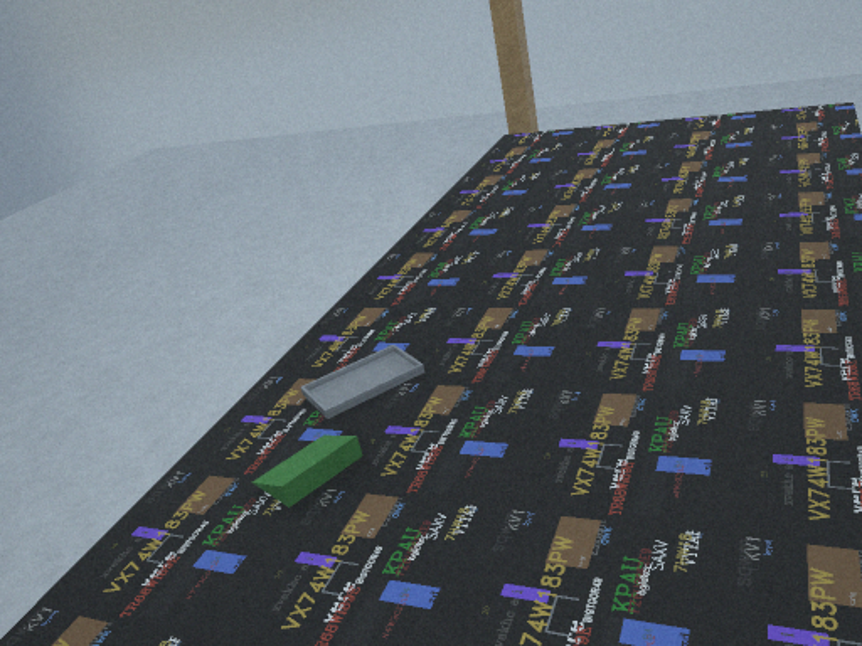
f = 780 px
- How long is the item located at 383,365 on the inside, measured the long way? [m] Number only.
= 0.126
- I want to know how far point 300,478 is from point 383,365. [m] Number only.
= 0.240
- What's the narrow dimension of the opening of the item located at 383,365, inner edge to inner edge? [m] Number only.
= 0.068
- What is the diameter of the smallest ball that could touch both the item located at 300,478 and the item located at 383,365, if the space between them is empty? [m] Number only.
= 0.032
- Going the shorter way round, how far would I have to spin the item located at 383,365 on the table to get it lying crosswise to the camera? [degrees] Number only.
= 31
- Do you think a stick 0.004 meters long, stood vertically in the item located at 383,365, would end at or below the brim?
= Yes.
